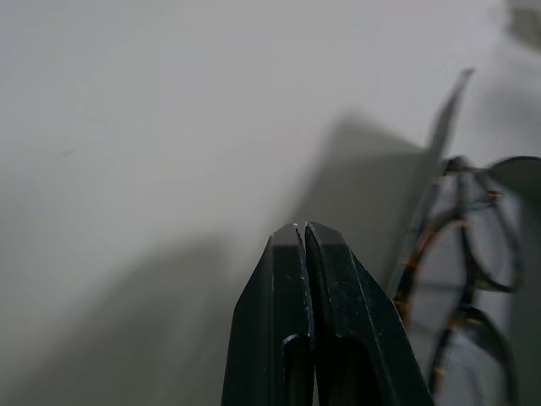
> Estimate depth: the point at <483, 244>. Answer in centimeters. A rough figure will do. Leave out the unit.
14
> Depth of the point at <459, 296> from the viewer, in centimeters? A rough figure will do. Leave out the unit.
13
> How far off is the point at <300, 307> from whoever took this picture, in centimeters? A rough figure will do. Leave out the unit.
6
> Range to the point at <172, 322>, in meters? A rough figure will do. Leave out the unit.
0.10
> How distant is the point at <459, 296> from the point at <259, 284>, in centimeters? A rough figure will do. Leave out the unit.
10
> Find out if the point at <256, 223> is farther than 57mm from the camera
Yes
